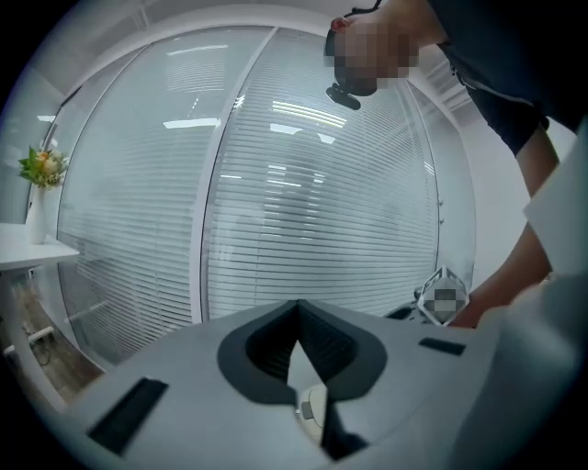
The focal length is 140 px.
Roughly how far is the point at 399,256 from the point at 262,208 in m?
0.554

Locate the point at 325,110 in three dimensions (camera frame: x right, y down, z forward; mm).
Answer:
(116, -457, 398)

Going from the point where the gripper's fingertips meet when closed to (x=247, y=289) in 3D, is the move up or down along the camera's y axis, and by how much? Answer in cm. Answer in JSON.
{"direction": "down", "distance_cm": 10.5}

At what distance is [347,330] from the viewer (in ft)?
0.201

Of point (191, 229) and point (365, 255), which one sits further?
point (365, 255)

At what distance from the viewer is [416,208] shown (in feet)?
1.642

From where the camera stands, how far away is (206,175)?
0.334m

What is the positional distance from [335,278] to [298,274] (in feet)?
0.421

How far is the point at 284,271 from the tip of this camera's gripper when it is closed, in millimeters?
293

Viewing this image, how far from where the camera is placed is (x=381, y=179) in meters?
0.454

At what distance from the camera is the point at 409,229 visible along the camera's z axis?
19.37 inches

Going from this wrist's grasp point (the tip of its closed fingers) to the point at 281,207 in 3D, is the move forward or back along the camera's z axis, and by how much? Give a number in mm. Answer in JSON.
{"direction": "forward", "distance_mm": 277}

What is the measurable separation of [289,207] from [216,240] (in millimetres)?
227

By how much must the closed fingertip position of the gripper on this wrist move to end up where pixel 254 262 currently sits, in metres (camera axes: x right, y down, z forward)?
(-0.121, 0.022, 0.269)

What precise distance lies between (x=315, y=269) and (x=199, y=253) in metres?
0.339

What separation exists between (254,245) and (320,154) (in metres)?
0.346

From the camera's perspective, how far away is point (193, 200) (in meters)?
0.331

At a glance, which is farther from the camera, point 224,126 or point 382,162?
point 382,162

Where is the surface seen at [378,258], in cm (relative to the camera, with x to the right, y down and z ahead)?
(30.9, 8.5, 46.1)

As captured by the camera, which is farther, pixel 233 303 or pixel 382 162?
pixel 382 162

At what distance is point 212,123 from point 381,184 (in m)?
0.617

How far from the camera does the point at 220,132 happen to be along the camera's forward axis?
33.1 centimetres

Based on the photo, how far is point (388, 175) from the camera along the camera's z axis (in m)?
0.460

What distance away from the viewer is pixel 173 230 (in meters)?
0.322

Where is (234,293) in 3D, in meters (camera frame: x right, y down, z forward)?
(-0.173, 0.170, 0.370)
